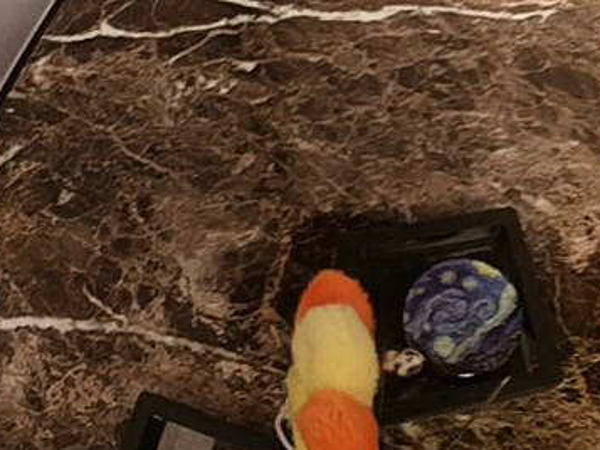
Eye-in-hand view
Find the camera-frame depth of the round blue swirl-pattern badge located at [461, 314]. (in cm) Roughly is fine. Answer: about 20 centimetres
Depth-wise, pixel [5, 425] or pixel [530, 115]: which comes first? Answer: pixel [5, 425]
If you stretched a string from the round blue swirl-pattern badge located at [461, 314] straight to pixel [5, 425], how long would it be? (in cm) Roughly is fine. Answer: about 18 centimetres
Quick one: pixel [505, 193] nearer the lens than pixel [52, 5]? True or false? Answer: true
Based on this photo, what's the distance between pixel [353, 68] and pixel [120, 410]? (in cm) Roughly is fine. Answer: about 18 centimetres
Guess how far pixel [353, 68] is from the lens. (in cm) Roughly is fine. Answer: about 26 centimetres
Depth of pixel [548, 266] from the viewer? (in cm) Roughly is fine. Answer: about 22 centimetres
